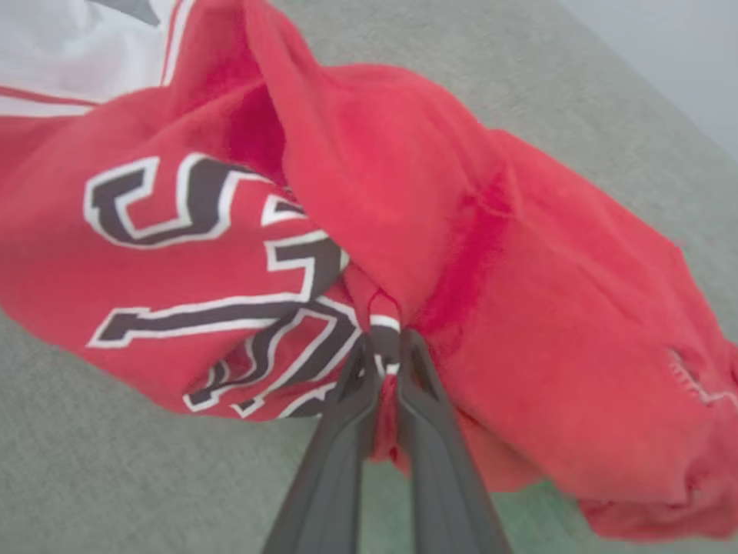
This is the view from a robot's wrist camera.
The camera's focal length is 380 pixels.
From the camera, how far is the point at x=151, y=505 (cm)? Answer: It's roughly 14.5 cm from the lens.
Tell me the distance from the camera to the point at x=722, y=222. Measure in cm. Answer: I'd say 19.7 cm.
If I'm looking through this camera, how far away is the point at x=126, y=518 (cm)? Answer: 14.5 cm from the camera.
Looking at this photo, what's the depth of the point at x=182, y=483 (cm)? Answer: Looks like 14.7 cm.
Give the depth of the point at x=58, y=469 relative to the camera. Measure in cm. Answer: About 15.1 cm from the camera.
